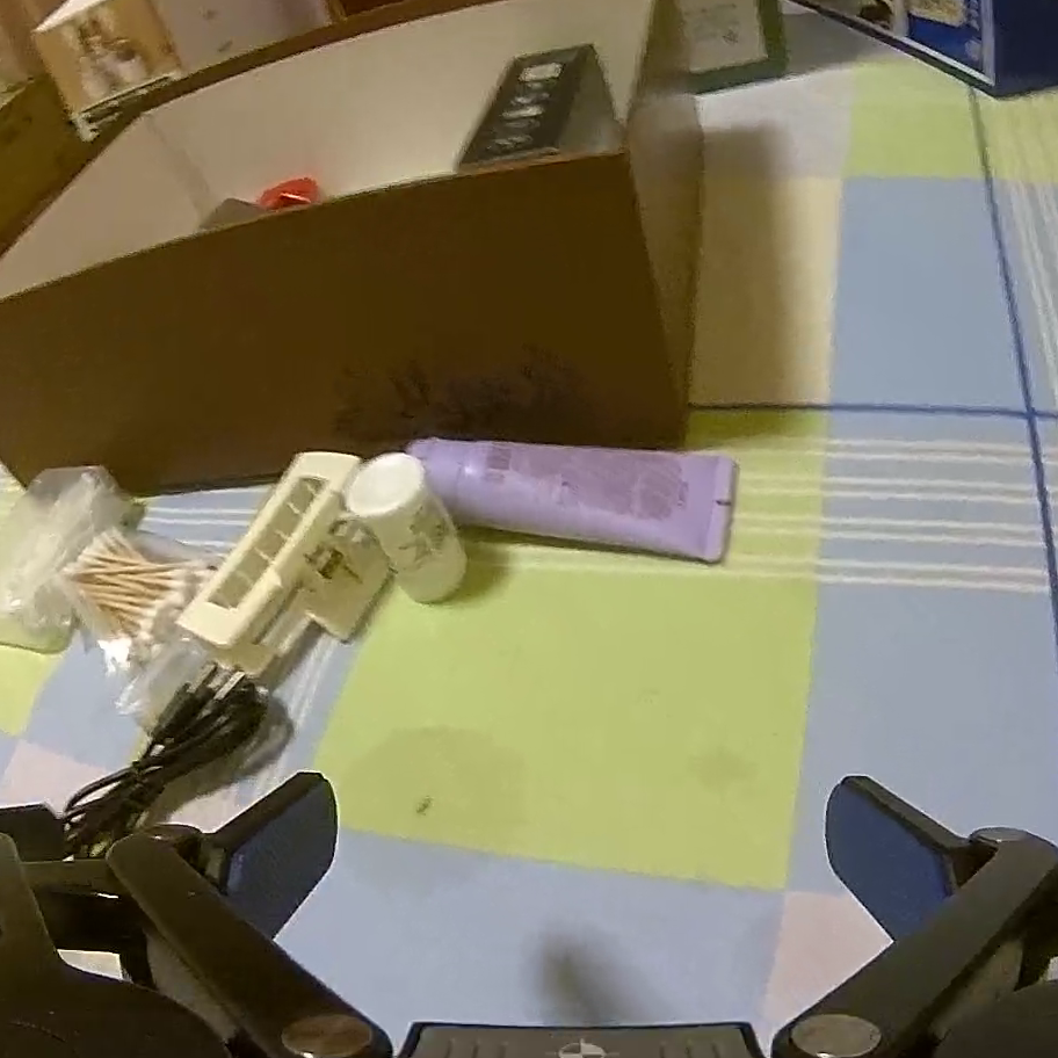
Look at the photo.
(1) Suppose this picture is shown in a mirrored, selfie-style preview. Does the purple tube appear on the right or left side of the small white bottle at <392, 495>?
Solution: left
(2) To find the purple tube in the image after spotting the small white bottle at <392, 495>, should I look right or left?
Solution: right
